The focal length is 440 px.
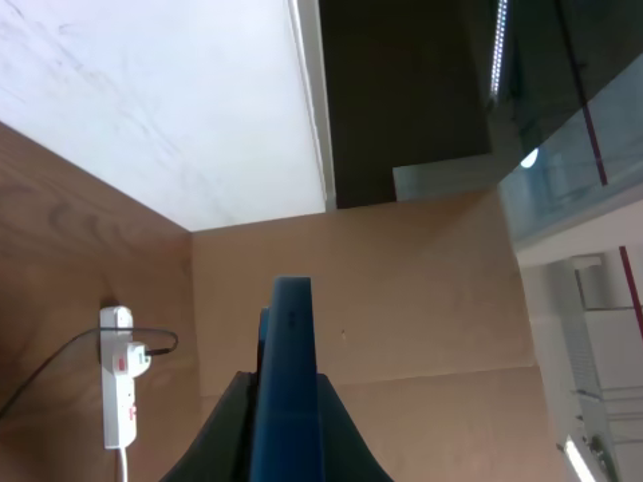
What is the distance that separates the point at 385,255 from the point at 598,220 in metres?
2.241

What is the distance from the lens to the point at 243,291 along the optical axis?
3.457ft

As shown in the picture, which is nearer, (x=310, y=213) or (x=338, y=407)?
(x=338, y=407)

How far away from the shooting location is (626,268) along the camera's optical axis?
111.58 inches

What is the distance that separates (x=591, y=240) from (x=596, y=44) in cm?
119.3

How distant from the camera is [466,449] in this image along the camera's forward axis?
94.6 cm

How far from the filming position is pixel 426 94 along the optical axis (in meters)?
1.005

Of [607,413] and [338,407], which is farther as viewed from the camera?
[607,413]

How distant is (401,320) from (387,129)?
1.467ft

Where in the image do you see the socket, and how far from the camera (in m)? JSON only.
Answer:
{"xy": [117, 388], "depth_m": 0.611}

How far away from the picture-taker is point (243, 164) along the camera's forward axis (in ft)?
2.272

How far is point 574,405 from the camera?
305.7 centimetres

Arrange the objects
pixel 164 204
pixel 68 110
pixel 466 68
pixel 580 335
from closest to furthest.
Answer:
pixel 68 110 < pixel 164 204 < pixel 466 68 < pixel 580 335

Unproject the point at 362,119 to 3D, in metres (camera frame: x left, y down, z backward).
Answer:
(-0.092, -0.280, -1.018)

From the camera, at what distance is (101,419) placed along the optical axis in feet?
1.988

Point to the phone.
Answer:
[290, 382]

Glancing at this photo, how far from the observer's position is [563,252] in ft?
10.247

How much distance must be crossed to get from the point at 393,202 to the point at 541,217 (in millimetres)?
2615

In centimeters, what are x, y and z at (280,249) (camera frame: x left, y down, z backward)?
(10.2, 2.1, -106.5)
